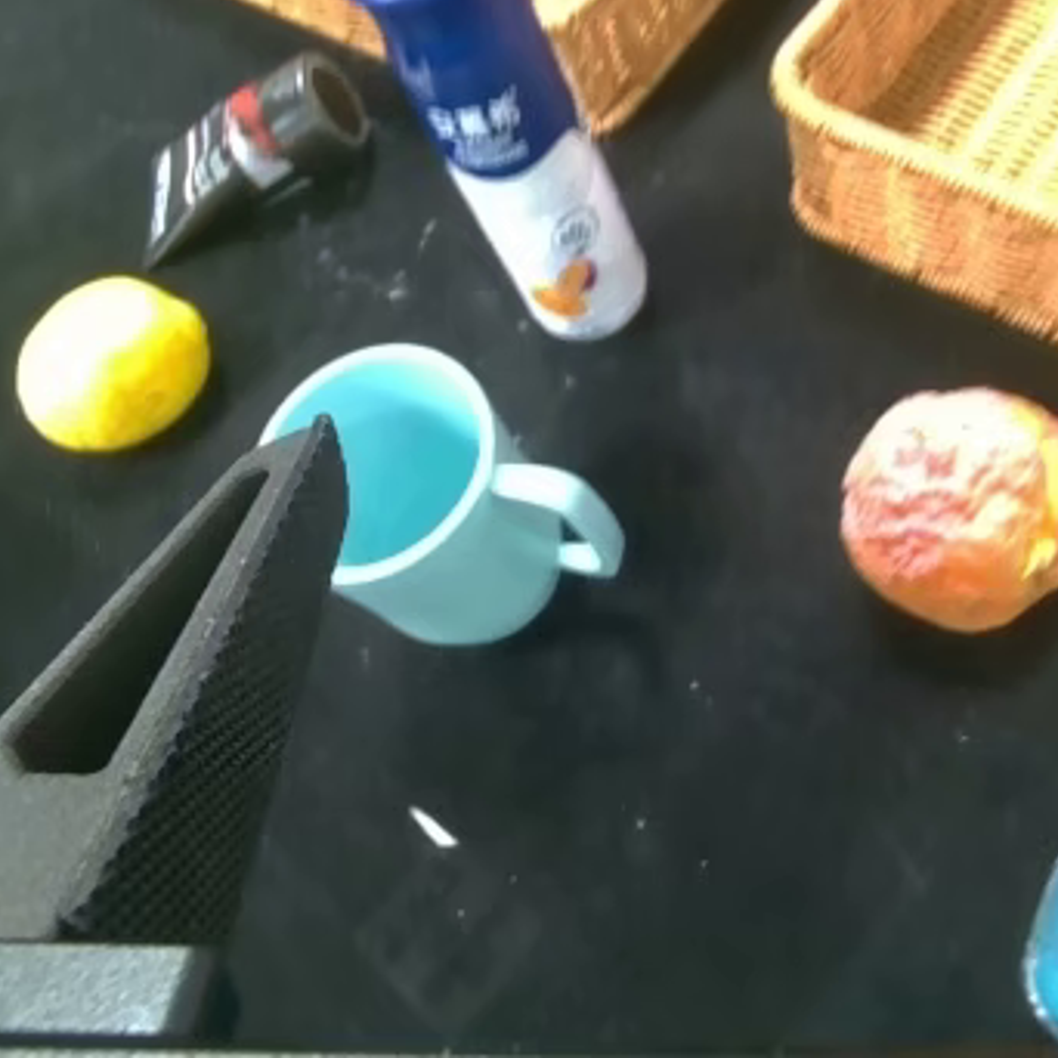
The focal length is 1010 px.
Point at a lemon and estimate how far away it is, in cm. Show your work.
Pixel: (116, 348)
Endpoints: (41, 434), (177, 299)
Size in pixels = √((177 − 41)² + (434 − 299)²) = 192 px
Physical size ≈ 8.1 cm
Distance from the camera = focal length × physical size ÷ size in pixels = 1010 × 8.1 ÷ 192 = 42.6 cm
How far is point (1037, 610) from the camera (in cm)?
32.7
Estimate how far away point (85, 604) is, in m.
0.427
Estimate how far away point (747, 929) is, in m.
0.311
